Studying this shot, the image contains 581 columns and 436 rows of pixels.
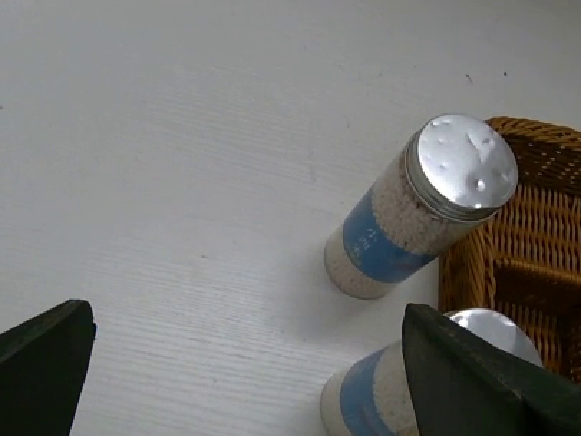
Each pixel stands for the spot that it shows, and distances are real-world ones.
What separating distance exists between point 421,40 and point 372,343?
0.293 meters

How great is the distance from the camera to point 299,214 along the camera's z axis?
423 millimetres

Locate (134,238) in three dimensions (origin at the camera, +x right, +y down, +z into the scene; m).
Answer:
(-0.107, 0.014, 0.382)

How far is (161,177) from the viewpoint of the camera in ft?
1.338

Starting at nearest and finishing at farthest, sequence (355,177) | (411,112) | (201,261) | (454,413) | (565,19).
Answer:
1. (454,413)
2. (201,261)
3. (355,177)
4. (411,112)
5. (565,19)

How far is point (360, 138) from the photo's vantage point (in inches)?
18.38

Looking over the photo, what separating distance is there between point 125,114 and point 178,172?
62mm

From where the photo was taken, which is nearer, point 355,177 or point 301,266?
point 301,266

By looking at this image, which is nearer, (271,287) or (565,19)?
(271,287)

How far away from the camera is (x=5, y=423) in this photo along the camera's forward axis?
9.8 cm

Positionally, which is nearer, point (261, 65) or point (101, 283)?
point (101, 283)

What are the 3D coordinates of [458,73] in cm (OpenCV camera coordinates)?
(15.2, -13.0, 52.5)

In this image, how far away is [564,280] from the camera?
0.384m

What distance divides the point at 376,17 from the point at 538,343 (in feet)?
1.035

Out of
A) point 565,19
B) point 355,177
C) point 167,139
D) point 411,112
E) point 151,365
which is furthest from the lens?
point 565,19

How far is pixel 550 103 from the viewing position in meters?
0.539

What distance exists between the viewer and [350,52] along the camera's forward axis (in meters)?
0.504

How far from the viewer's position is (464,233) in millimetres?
299

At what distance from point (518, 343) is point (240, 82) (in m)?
0.306

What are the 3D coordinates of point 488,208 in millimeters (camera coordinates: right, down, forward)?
(96, -4, 280)

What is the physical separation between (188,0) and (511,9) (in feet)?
1.057

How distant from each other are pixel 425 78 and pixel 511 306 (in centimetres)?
21.4

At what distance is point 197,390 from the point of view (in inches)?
13.77
